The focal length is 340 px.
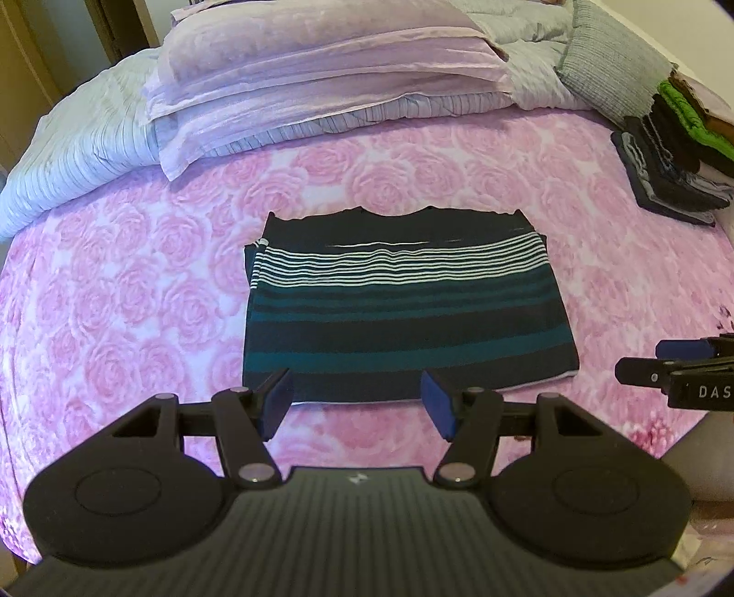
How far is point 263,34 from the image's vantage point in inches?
18.14

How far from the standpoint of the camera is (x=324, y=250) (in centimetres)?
51.6

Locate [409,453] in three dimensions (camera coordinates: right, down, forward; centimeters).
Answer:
(6.6, 20.1, 38.8)

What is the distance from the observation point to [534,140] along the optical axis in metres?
0.664

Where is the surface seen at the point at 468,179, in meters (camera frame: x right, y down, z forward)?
(0.216, -0.215, 0.609)

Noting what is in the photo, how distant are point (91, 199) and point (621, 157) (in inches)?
53.59

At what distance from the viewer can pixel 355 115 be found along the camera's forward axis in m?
0.623

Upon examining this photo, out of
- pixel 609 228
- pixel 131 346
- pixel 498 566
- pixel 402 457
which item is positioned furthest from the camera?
pixel 609 228

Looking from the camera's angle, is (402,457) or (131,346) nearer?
(402,457)

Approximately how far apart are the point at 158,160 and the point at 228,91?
0.215 m

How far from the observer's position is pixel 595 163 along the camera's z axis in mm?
641

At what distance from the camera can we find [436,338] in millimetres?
446

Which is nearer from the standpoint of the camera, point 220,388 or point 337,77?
point 220,388

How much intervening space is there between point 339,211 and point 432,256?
18.4 centimetres

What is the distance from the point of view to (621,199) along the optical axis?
1.940ft

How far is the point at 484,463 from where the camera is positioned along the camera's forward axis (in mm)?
62

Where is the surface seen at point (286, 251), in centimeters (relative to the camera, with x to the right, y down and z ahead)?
(-10.6, -5.9, 50.6)

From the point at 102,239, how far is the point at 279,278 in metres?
0.446

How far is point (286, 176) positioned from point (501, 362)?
1.620 feet

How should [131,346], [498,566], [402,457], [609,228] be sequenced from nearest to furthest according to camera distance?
[498,566], [402,457], [131,346], [609,228]

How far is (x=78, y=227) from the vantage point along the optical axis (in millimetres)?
586

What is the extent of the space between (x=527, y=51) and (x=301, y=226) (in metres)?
0.789

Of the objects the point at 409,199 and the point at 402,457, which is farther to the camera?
the point at 409,199
